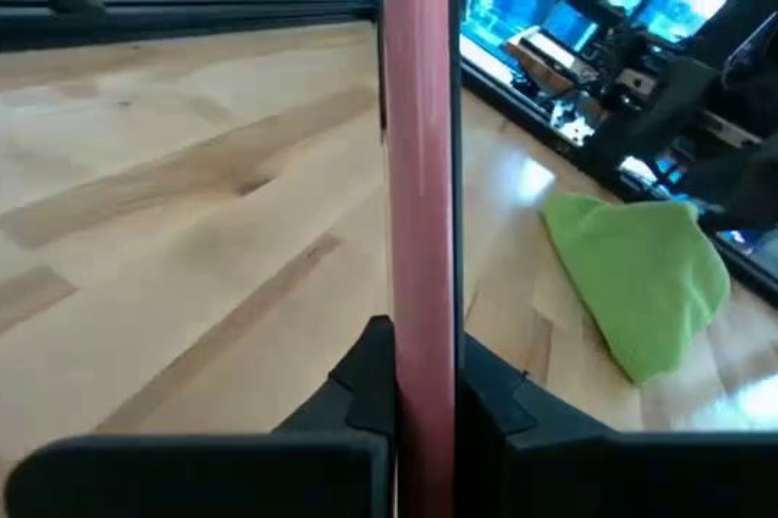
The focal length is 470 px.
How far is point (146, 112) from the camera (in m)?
0.27
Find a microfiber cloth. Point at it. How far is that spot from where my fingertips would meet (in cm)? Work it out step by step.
Where the fingertips would meet: at (417, 345), depth ≈ 11.0 cm
Microfiber cloth: at (637, 252), depth ≈ 34.6 cm
Forward = object depth - fingertip depth = 34.6 - 11.0 = 23.6 cm
Right of the fingertips ≈ 18.6 cm
Down from the fingertips ≈ -2.7 cm
Total distance = sqrt(forward^2 + right^2 + down^2) = sqrt(23.6^2 + 18.6^2 + (-2.7)^2) = 30.2 cm
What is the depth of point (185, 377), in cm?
17.0
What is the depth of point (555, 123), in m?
0.60
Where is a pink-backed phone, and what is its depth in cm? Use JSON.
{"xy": [425, 110], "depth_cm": 6.5}
